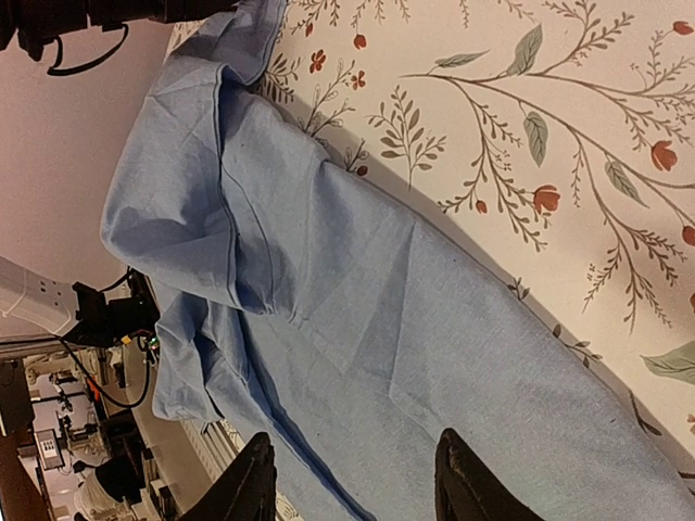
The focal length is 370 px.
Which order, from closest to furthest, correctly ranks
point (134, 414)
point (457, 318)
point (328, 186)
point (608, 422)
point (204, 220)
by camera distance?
point (608, 422), point (457, 318), point (328, 186), point (204, 220), point (134, 414)

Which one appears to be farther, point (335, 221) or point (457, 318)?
point (335, 221)

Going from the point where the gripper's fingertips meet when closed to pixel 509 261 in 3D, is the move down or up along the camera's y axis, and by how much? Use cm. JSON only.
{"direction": "up", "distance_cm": 5.1}

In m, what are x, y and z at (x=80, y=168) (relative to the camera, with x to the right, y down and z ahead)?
(-0.470, -0.157, 0.518)

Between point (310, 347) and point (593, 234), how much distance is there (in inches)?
7.09

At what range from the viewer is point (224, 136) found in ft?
0.830

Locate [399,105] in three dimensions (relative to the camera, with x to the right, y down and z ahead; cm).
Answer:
(2.6, -8.1, 18.4)

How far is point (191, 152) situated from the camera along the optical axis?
0.253 m

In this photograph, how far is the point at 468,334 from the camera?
0.159m

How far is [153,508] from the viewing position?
0.814m

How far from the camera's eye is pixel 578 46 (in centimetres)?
11.6

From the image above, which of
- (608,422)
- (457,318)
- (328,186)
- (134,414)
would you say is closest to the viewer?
(608,422)

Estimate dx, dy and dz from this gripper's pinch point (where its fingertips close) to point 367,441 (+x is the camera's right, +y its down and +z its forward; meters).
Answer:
(0.010, 0.060, 0.115)

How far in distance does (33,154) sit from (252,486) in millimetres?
667

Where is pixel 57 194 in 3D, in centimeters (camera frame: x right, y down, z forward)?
(-52.2, -11.4, 51.3)

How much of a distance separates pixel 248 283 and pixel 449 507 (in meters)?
0.197

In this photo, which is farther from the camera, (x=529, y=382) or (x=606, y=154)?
(x=529, y=382)

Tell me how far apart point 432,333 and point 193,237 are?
19.4cm

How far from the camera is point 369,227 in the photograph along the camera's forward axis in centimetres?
18.5

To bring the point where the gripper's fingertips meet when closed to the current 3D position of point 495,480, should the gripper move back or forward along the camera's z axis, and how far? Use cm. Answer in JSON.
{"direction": "back", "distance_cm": 2.9}

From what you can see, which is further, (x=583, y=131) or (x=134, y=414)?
(x=134, y=414)

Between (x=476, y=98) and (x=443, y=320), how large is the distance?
0.105 m

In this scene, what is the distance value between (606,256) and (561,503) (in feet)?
0.370

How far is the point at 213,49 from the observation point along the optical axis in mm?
266

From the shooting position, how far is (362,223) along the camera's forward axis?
18.7cm

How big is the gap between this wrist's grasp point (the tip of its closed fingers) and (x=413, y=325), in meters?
0.092

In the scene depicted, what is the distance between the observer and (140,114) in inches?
10.14
